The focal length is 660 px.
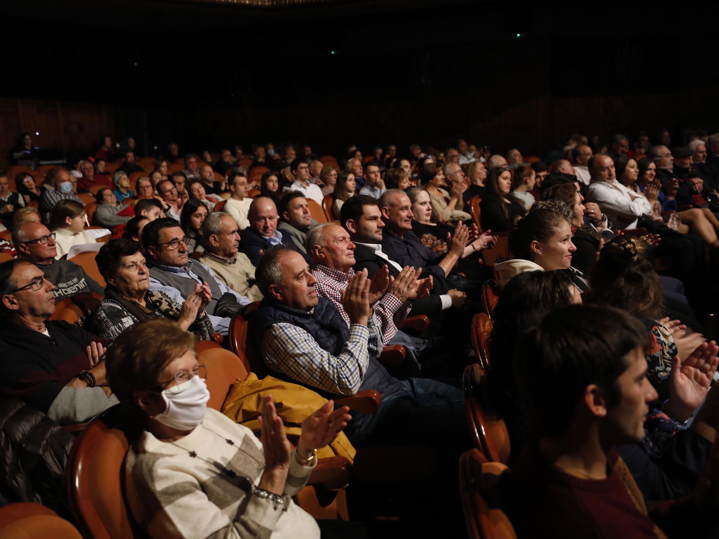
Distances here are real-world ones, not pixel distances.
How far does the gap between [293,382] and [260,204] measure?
7.38ft

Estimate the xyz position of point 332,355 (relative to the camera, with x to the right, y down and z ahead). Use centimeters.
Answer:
(-9, 29, 221)

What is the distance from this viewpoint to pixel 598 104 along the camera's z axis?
12.6 metres

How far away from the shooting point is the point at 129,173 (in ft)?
33.6

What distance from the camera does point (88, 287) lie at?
11.0 ft

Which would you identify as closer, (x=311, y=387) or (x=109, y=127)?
(x=311, y=387)

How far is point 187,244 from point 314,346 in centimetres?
241

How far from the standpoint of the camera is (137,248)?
106 inches

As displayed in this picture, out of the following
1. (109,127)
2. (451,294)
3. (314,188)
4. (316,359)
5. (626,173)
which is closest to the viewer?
(316,359)

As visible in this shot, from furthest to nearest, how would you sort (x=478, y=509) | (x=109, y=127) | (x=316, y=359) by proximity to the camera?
(x=109, y=127) → (x=316, y=359) → (x=478, y=509)

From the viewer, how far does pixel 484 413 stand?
1.53m

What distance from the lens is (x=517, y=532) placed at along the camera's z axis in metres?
1.12

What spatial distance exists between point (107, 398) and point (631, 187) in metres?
4.74

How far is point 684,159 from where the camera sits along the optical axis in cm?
663

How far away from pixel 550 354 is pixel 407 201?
2898mm

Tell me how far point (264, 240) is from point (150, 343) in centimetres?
274

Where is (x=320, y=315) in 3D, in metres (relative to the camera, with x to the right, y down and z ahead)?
(-0.14, 0.16, 2.38)

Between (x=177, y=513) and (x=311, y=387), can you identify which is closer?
(x=177, y=513)

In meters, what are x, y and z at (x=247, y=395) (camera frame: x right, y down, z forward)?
(-0.33, 0.37, 1.94)

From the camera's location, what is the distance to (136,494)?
139cm

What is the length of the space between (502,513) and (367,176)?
6827mm

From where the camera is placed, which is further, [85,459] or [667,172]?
[667,172]

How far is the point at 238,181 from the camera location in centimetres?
575
